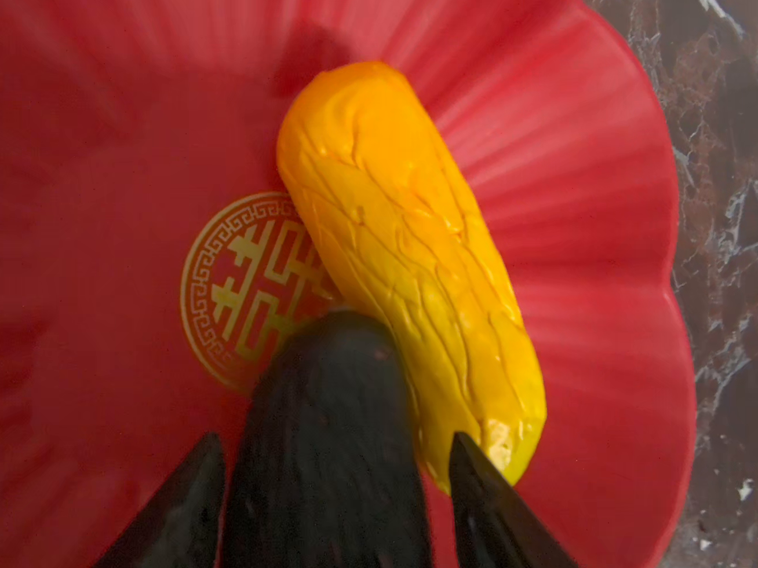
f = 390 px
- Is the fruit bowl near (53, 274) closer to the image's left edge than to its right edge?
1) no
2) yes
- 2
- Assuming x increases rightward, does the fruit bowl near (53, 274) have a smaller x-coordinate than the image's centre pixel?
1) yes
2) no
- 1
